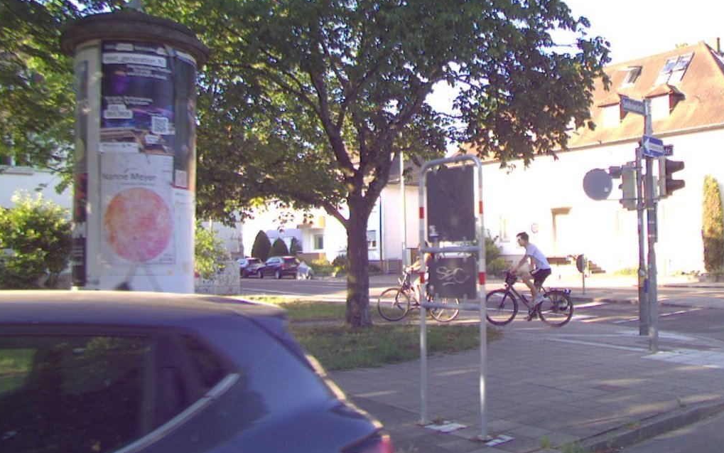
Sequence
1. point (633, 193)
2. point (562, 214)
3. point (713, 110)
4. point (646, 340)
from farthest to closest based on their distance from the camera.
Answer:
1. point (562, 214)
2. point (713, 110)
3. point (633, 193)
4. point (646, 340)

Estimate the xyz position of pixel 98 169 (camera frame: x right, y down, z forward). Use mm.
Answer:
(-2867, -598, 7918)

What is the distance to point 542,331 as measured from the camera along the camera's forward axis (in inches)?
493

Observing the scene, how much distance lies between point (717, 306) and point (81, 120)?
15.8 meters

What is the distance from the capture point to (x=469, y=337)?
11.2m

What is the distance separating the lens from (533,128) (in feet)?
44.9

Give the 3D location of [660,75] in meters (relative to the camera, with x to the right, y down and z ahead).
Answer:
(17.95, -8.69, 41.33)

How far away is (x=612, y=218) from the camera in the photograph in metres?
39.0

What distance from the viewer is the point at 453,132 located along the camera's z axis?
49.4 ft

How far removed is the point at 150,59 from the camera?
26.3ft

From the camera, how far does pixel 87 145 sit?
314 inches

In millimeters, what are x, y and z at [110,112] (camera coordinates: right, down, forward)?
(-2742, -1200, 7909)

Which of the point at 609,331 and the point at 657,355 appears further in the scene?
the point at 609,331

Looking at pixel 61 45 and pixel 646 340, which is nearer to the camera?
pixel 61 45

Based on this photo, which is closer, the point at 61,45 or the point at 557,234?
the point at 61,45

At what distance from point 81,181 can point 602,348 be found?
289 inches

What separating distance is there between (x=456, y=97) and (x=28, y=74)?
771 centimetres

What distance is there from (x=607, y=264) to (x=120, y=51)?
35702 mm

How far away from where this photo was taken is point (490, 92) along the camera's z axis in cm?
1389

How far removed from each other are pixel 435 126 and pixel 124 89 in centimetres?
904

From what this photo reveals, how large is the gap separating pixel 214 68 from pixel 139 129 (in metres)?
4.75

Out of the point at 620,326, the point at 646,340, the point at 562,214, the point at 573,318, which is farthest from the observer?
the point at 562,214

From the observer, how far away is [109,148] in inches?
312
